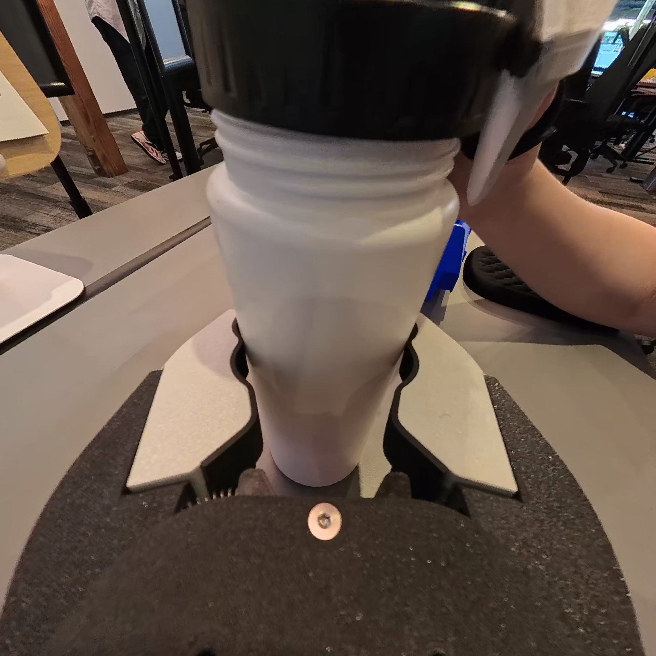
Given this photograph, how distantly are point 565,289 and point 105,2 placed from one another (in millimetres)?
3181

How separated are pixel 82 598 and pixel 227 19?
9.4 centimetres

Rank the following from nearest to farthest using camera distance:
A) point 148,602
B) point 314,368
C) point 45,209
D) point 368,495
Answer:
point 148,602, point 314,368, point 368,495, point 45,209

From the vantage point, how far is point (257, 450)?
77 mm

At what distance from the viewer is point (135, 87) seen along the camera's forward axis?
88.19 inches

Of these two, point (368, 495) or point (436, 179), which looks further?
point (368, 495)

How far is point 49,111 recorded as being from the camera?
0.244 meters

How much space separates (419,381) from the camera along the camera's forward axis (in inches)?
3.39

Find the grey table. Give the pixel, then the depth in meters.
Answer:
(106, 319), 0.284 meters

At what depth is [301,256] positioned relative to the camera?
2.45 inches

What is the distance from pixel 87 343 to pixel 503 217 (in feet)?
1.226

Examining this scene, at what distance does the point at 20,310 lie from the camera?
0.918 feet

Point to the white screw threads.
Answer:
[333, 156]

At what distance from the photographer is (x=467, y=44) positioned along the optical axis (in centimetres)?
4.4

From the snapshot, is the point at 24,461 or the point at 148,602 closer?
the point at 148,602

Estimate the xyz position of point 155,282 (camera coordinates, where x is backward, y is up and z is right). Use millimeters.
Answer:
(-330, 54, -207)

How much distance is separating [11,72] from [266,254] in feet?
1.134

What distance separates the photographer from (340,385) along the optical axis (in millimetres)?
98

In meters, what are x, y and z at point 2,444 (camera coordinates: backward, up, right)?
(-0.194, -0.082, -0.230)

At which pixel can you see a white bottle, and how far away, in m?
(330, 284), 0.067 m
